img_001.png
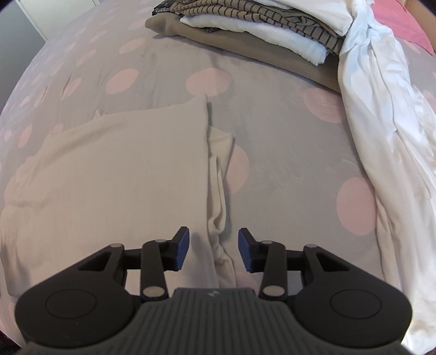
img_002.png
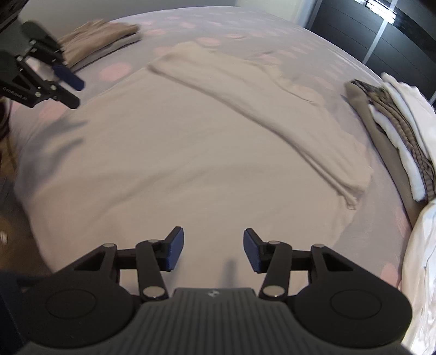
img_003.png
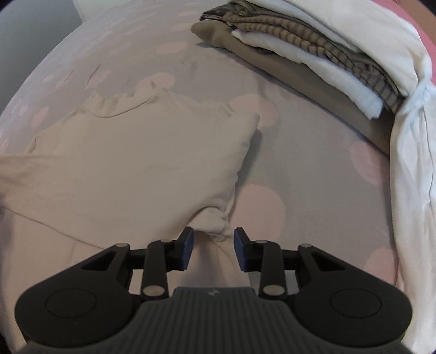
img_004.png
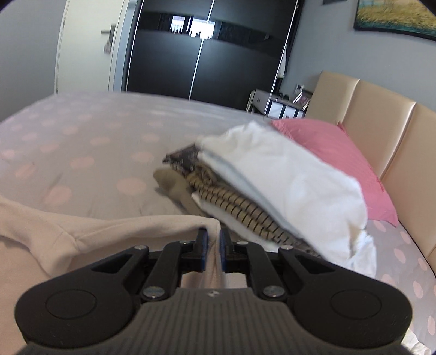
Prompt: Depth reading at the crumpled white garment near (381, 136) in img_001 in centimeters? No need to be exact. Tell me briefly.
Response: Depth: 18 centimetres.

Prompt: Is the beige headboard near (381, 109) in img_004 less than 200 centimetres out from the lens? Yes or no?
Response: yes

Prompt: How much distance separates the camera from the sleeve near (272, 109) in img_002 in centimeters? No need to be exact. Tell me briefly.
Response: 35 centimetres.

